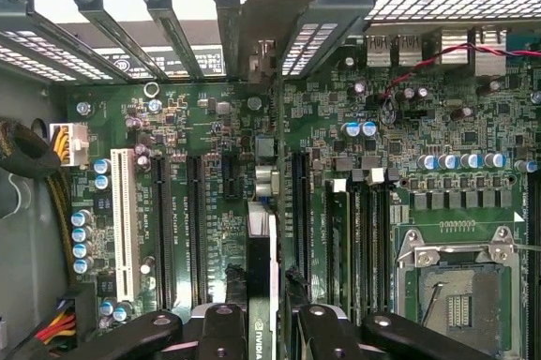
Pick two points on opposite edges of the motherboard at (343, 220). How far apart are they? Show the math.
Physical size ≈ 27.6 cm
Edges: (74, 230), (536, 214)
Apparent size = √((536 - 74)² + (230 - 214)²) = 462 px
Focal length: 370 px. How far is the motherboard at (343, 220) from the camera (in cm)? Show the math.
Depth = focal length · physical size / apparent size = 370 · 27.6 / 462 = 22.1 cm
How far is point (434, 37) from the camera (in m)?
0.195
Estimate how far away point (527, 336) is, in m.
0.224
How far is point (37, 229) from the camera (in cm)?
19.4
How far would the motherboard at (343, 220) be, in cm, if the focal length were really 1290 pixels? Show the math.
Depth = focal length · physical size / apparent size = 1290 · 27.6 / 462 = 77.1 cm
